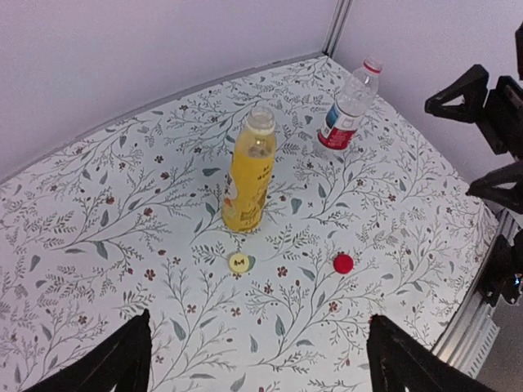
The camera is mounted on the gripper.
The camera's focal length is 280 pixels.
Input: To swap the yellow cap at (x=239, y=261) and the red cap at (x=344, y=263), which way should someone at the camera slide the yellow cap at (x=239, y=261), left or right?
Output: right
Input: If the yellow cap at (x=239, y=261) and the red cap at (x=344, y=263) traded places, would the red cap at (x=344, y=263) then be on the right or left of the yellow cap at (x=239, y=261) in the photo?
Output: left
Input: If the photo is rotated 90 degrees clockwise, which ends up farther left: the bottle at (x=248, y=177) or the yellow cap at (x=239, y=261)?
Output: the yellow cap
